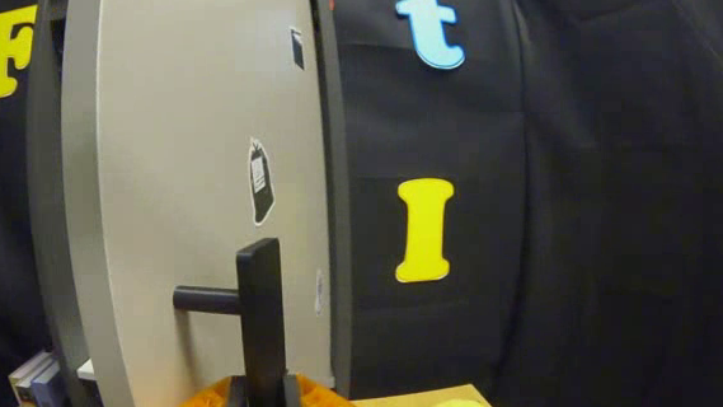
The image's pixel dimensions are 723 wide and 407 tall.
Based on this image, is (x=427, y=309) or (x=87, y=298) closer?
(x=87, y=298)

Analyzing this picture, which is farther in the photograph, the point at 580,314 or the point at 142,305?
the point at 580,314

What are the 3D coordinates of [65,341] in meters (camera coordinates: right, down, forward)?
(-0.301, 0.174, 0.320)

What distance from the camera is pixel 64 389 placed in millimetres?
423

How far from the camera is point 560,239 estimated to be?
0.905 m

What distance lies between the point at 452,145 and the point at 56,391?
38.71 inches

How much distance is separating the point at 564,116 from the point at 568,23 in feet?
0.848

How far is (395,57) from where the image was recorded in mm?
914

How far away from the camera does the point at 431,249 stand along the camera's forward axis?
97.9 centimetres

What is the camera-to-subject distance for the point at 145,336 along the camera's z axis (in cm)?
11.4

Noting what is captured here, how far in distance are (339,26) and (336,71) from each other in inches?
22.84

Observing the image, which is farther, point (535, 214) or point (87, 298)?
point (535, 214)

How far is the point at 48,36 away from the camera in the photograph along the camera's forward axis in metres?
0.293

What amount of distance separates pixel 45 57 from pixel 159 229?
355 mm

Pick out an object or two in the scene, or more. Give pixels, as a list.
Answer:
- door [192, 144]

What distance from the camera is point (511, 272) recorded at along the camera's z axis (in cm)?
103.4

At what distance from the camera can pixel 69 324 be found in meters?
0.324

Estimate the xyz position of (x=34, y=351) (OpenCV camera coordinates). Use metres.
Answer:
(-0.786, 0.448, 0.707)
